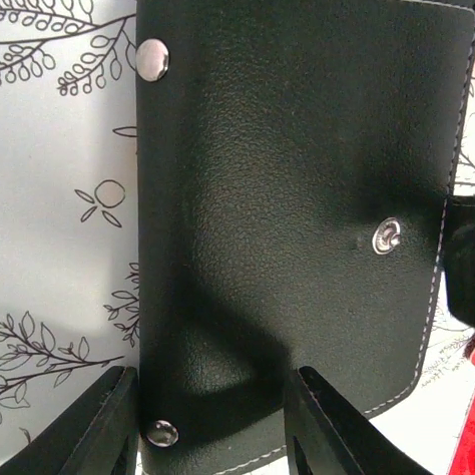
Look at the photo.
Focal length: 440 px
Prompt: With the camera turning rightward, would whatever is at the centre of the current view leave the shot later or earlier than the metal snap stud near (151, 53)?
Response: later

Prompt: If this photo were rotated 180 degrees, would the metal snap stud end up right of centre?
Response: yes

